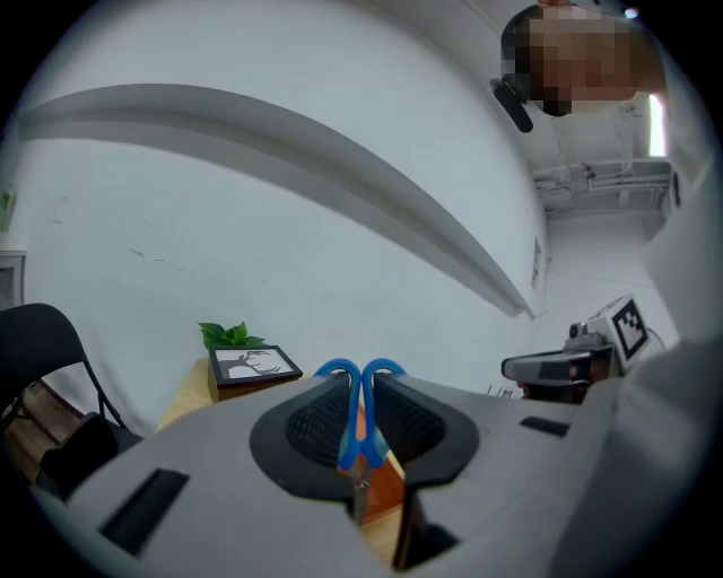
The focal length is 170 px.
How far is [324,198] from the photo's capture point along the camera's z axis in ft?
1.800

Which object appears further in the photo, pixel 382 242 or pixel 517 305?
pixel 517 305

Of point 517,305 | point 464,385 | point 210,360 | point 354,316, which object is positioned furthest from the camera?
point 517,305

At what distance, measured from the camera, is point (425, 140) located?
0.521m

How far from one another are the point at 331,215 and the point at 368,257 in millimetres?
211

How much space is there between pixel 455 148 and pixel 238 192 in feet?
3.026

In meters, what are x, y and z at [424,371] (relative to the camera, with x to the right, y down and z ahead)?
(0.354, 0.473, 0.884)

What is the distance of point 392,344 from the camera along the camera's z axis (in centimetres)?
75.0

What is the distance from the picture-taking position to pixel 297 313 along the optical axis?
55.2cm

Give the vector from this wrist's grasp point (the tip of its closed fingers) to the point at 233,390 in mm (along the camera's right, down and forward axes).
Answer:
(-271, 153, 158)

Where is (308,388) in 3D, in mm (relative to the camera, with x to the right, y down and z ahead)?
(-29, 55, 83)

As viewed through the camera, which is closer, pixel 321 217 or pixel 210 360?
pixel 210 360

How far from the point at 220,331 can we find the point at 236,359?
0.506ft

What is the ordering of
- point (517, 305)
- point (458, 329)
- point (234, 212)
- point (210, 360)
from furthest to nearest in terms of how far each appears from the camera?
point (517, 305) → point (458, 329) → point (234, 212) → point (210, 360)

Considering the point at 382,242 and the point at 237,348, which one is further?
the point at 382,242

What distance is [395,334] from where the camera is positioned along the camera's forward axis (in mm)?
753

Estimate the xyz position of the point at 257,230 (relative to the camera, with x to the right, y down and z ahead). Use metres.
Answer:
(-0.328, -0.183, 0.467)

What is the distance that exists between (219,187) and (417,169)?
66.2cm

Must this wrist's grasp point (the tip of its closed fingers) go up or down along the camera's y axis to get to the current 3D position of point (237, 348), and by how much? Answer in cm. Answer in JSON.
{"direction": "down", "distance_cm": 10.7}

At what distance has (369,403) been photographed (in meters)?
0.099

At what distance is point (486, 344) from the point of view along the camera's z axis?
4.069ft

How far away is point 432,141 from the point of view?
537 millimetres

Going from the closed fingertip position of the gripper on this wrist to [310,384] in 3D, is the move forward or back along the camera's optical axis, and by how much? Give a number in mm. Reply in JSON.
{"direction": "back", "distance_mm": 21}

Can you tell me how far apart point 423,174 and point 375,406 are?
2.261 feet

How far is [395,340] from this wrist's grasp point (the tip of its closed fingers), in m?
0.688

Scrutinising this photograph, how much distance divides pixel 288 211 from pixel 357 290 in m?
0.369

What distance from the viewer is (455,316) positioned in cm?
95.8
